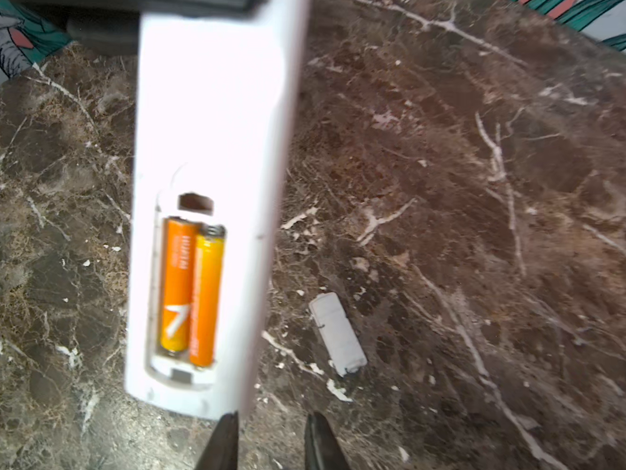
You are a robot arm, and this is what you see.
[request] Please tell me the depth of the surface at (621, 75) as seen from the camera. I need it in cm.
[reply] It's 38.8 centimeters away.
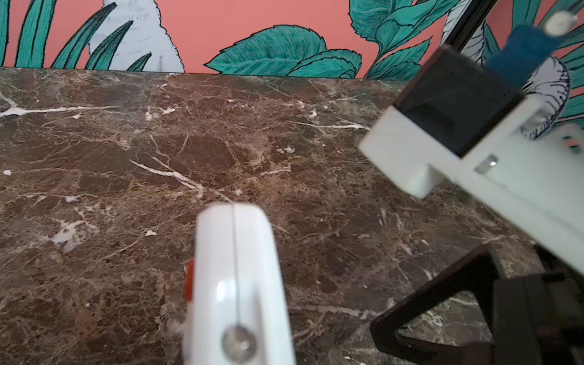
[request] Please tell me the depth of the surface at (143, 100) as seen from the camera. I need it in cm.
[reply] It's 36.2 centimeters away.
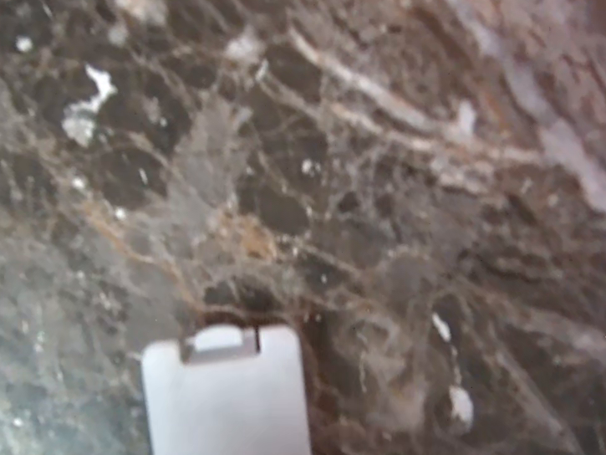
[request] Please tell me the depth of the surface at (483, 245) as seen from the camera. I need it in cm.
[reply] It's 9.9 centimeters away.
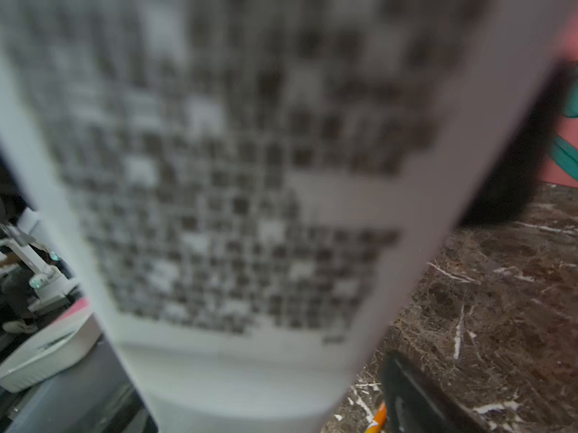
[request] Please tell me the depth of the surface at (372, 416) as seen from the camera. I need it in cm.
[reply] It's 28.1 centimeters away.
